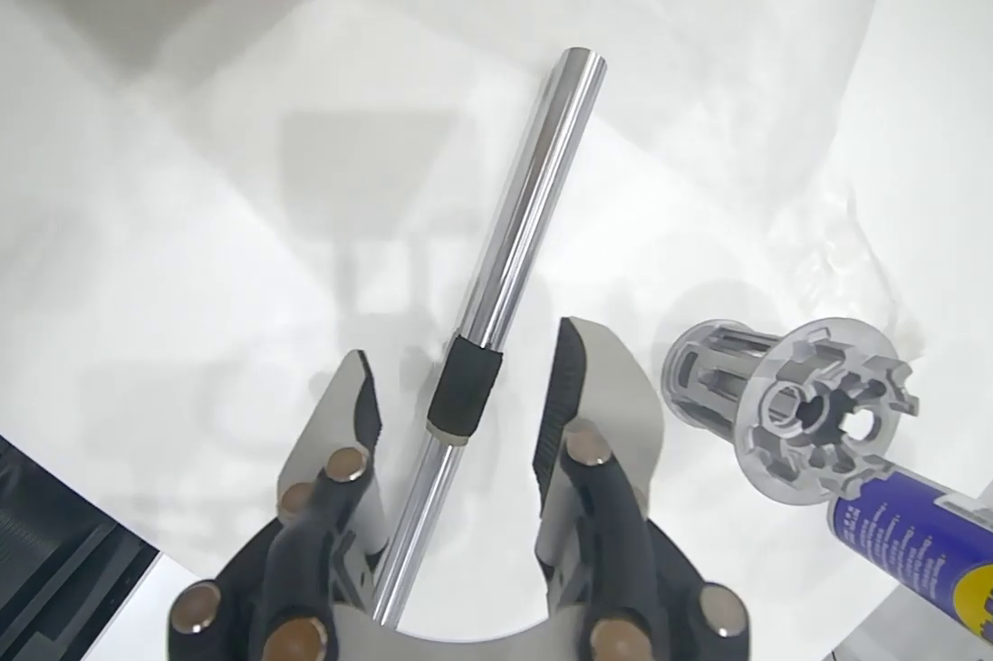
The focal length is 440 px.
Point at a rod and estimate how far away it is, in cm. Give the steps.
Position in the image: (527, 219)
Opposite edges: (457, 327), (503, 343)
Size in pixels = √((503 − 457)² + (343 − 327)²) = 49 px
Actual size ≈ 1.8 cm
Depth = focal length × actual size / size in pixels = 440 × 1.8 / 49 = 16.2 cm
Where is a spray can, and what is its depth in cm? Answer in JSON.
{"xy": [946, 569], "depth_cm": 14.8}
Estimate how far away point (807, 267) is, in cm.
17.4
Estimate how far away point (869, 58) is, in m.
0.159
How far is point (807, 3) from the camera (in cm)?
15.3
